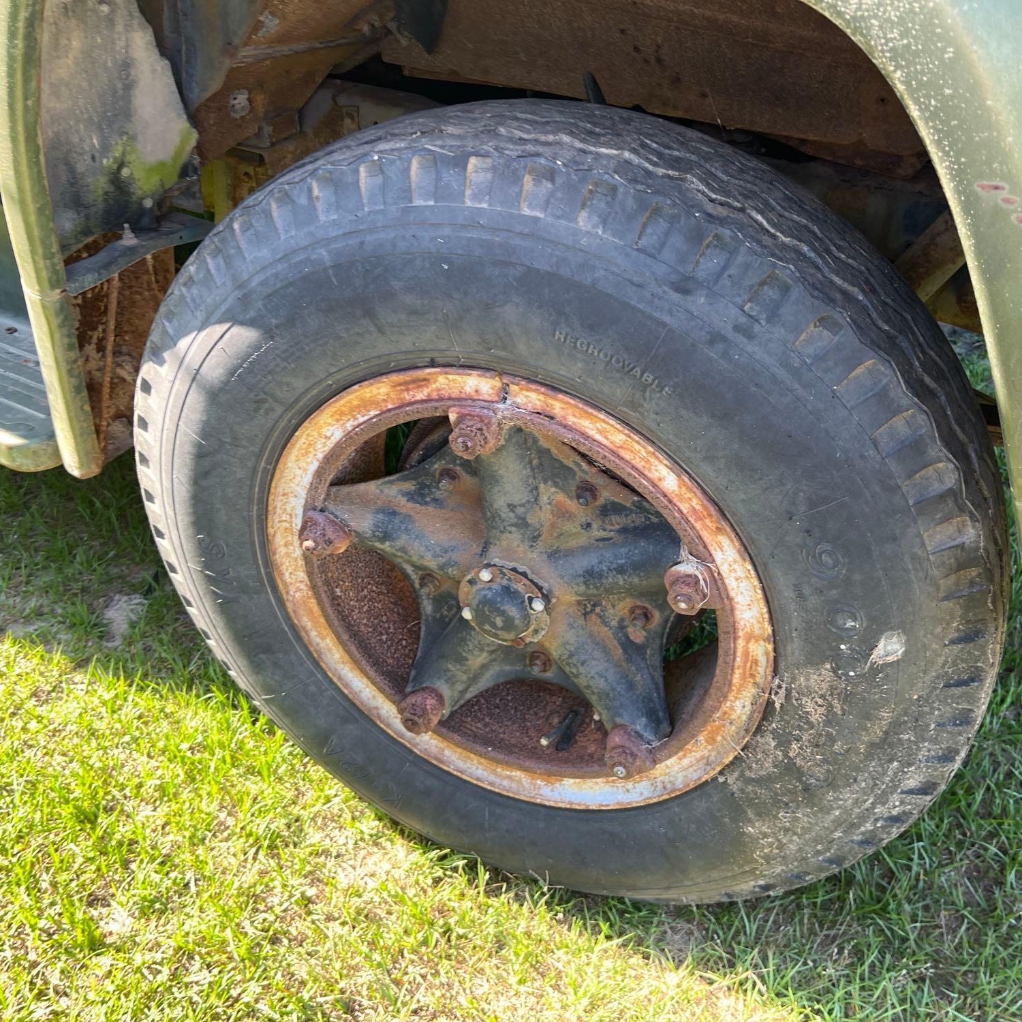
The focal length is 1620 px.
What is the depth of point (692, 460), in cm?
157.2
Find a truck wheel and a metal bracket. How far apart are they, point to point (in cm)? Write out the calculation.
Truck wheel: pixel (580, 496), depth: about 175.5 cm
Metal bracket: pixel (134, 249), depth: about 182.6 cm
Gap in the image plane: about 57.2 cm
Depth gap = 182.6 - 175.5 = 7.1 cm
Distance = sqrt(gap in the image plane^2 + depth gap^2) = sqrt(57.2^2 + 7.1^2) = 57.6 cm
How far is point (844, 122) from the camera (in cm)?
181.1
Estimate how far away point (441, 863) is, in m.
1.988
